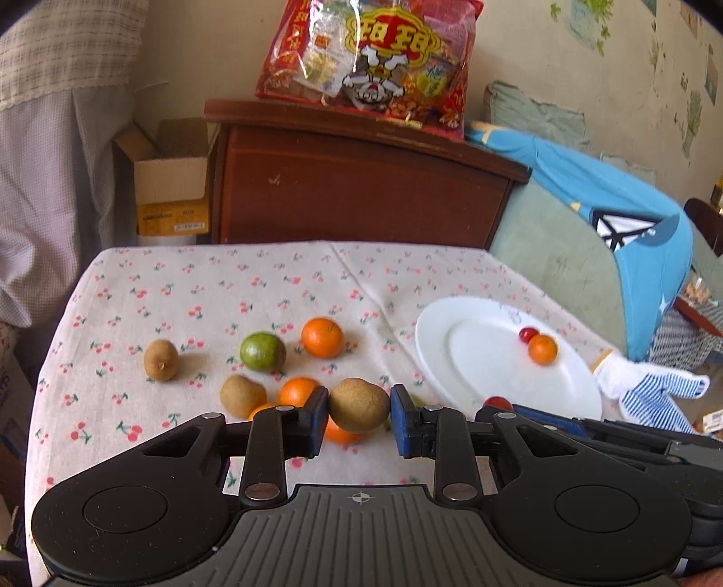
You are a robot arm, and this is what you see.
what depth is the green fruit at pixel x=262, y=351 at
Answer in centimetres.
about 22.1 centimetres
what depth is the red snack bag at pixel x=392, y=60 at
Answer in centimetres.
about 43.3 centimetres
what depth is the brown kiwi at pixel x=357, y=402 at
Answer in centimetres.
about 13.7 centimetres
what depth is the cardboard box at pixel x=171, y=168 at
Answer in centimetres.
about 42.6 centimetres
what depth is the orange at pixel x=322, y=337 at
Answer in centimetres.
about 25.0 centimetres
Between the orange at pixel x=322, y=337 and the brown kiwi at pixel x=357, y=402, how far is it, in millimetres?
about 118 millimetres
